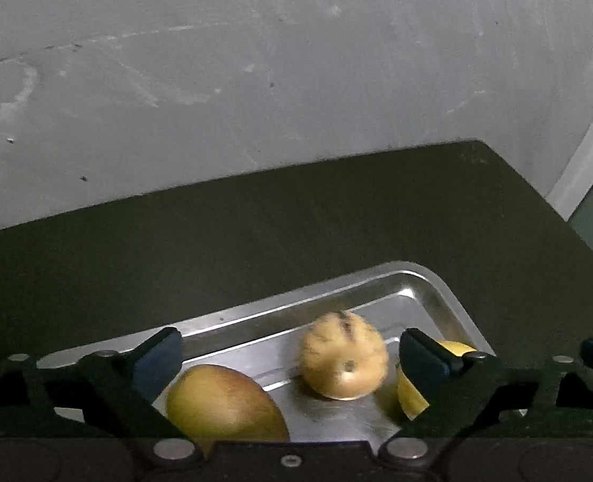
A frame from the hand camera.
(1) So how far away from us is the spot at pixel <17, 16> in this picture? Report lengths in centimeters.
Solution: Roughly 15.6 centimetres.
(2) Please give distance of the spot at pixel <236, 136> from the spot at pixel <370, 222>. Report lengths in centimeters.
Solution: Roughly 12.4 centimetres.
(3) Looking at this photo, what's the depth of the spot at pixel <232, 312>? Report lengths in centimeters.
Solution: Roughly 22.4 centimetres.
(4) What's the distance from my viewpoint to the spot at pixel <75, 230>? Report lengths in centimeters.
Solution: Roughly 25.2 centimetres.
